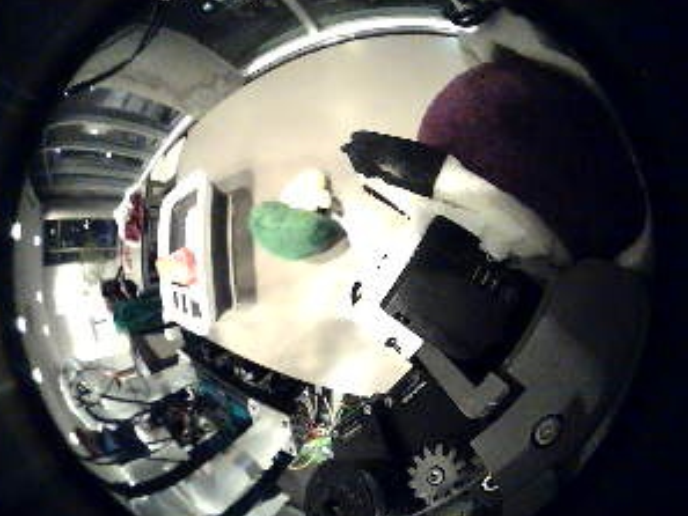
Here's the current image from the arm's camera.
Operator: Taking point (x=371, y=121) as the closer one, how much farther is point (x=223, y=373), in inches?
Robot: Point (x=223, y=373) is 5.6 inches farther back.
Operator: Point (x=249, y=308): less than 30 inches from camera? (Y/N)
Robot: Y
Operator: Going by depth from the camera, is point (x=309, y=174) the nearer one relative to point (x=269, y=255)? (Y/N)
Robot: Y
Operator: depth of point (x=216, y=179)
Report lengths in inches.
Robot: Approximately 17.4 inches.
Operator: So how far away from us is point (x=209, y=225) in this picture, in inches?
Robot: 12.1 inches.
